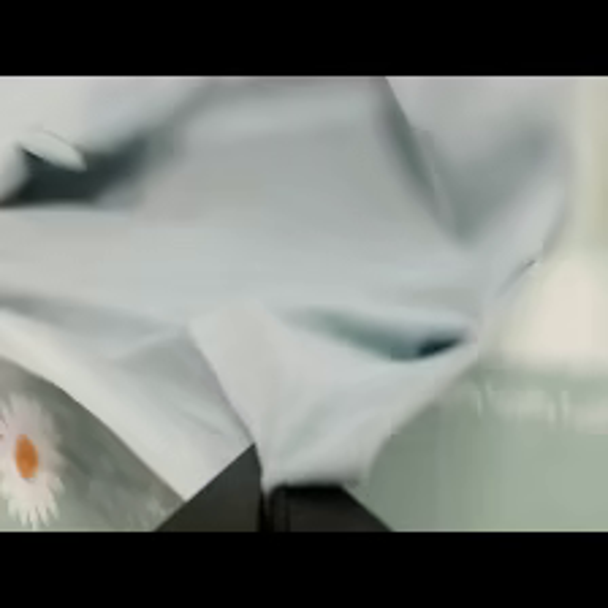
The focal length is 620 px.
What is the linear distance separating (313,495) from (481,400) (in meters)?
0.196

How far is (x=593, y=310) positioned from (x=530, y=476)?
0.086 metres

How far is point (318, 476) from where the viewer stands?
6.47 inches

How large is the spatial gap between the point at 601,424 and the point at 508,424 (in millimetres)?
41

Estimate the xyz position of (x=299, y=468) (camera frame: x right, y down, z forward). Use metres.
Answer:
(0.010, 0.036, 0.169)

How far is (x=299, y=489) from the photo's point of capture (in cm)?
15.5

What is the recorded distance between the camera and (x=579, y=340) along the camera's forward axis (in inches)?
11.32

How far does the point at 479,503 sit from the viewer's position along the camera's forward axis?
12.74 inches

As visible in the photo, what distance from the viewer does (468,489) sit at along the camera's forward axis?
0.327 metres

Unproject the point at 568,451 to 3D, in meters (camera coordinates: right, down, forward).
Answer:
(0.144, 0.054, 0.295)

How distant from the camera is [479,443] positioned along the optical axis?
1.056 ft

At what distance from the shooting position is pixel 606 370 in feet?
0.924

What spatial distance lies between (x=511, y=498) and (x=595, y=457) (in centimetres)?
4.6

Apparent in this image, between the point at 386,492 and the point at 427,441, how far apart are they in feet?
0.137

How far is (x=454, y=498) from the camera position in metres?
0.332

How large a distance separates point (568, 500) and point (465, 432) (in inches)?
2.21

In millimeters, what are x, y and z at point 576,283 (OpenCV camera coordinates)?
(143, -25, 286)

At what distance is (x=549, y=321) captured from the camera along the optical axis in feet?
0.968
